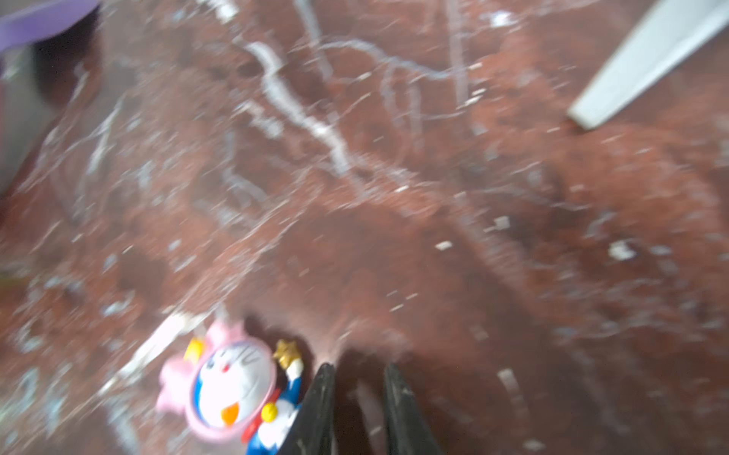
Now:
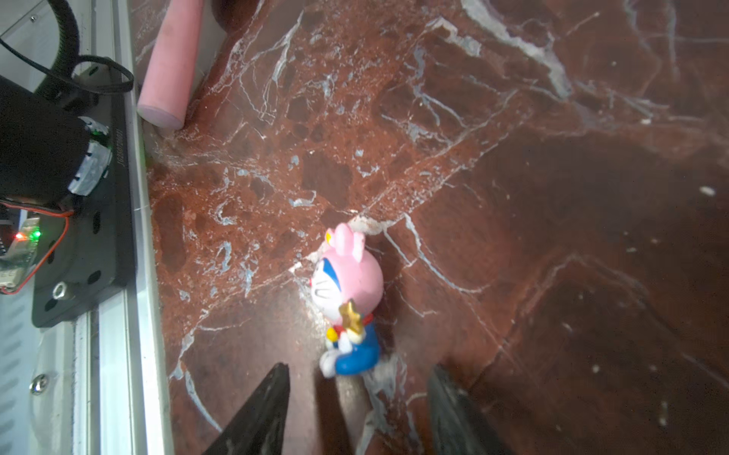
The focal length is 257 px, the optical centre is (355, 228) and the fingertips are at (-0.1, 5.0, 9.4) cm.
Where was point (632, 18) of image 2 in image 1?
[387, 100]
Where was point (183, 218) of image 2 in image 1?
out of view
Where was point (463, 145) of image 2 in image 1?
[267, 225]
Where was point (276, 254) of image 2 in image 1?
[89, 373]
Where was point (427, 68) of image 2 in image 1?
[237, 150]
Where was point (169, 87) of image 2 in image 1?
out of view
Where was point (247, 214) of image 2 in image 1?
[56, 331]
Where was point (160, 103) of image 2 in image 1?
out of view
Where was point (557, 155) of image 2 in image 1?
[341, 226]
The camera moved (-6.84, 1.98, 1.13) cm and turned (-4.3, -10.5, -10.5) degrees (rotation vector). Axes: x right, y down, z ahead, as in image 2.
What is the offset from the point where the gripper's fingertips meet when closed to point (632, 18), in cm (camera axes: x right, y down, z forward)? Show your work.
In image 1: (387, 100)
Lens distortion: small
Without the rotation = (387, 100) rotated by (4.3, 10.5, 10.5) degrees = (466, 81)
Disparity in x = 466 - 632 = -166 px
Pixels from centre = 466 - 355 = 111 px
Depth = (focal length * move right - pixels from centre * move ahead) / disparity = (257 * (-6.84) - 111 * 1.13) / (-166) = (-1757.88 - 125.43) / (-166) = -1883.31 / (-166) = 11.3 cm
Right of the camera ~ 12.2 cm
Down from the camera ~ -8.7 cm
Offset = (right, down, depth) - fingertips = (12.2, -8.7, 11.3) - (-0.1, 5.0, 9.4) = (12.3, -13.7, 1.9) cm
Between the fingers? no
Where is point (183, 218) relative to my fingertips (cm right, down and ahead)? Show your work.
In image 1: out of view, so can't triangulate
Depth ~ 15.9 cm
Right of the camera = (x - centre x) * depth / focal length = (183 - 355) * 15.9 / 257 = -10.6 cm
Down from the camera = (y - centre y) * depth / focal length = (218 - 228) * 15.9 / 257 = -0.6 cm
Offset = (right, down, depth) - fingertips = (-10.6, -0.6, 15.9) - (-0.1, 5.0, 9.4) = (-10.5, -5.6, 6.5) cm
Between the fingers? no
